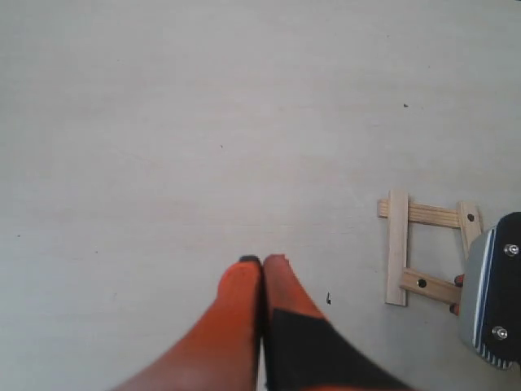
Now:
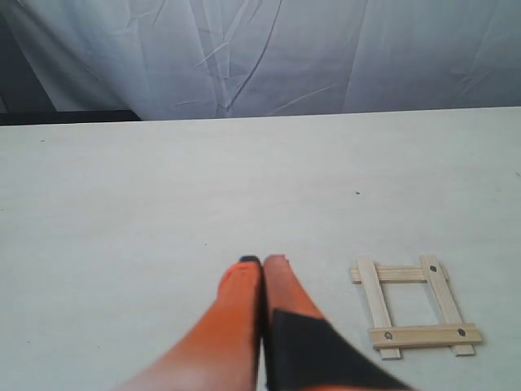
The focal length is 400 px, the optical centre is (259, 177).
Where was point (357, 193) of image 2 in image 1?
[405, 106]
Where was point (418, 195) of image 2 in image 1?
[475, 119]
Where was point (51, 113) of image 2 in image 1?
out of view
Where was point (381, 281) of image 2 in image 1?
[410, 221]
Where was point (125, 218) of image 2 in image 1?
[130, 98]
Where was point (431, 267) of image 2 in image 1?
[468, 215]
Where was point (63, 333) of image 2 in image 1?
[58, 229]
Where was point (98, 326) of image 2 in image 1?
[97, 226]
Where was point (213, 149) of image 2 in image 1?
[242, 16]
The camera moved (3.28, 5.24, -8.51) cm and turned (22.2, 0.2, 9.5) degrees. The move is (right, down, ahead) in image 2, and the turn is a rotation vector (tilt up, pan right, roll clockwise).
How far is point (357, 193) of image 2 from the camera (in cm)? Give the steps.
Same point in image 1: (405, 106)
Lens distortion: small
With the camera's turn undone = (405, 106) rotated by (-22.2, -0.2, -9.5) degrees = (402, 239)
Shift in y = 239 - 193 = 46 px
Pixels from centre = 239 - 177 = 62 px
Depth = (focal length * move down - pixels from centre * move ahead) / shift = (400 * 5.24 - 62 * (-8.51)) / 46 = (2096 - (-527.62)) / 46 = 2623.62 / 46 = 57.0 cm
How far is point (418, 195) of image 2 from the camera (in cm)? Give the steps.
Same point in image 1: (475, 119)
Lens distortion: small
With the camera's turn undone = (475, 119) rotated by (-22.2, -0.2, -9.5) degrees = (474, 240)
Shift in x = 474 - 418 = 56 px
Pixels from centre = 474 - 259 = 215 px
Depth = (focal length * move right - pixels from centre * move ahead) / shift = (400 * 3.28 - 215 * (-8.51)) / 56 = (1312 - (-1829.65)) / 56 = 3141.65 / 56 = 56.1 cm
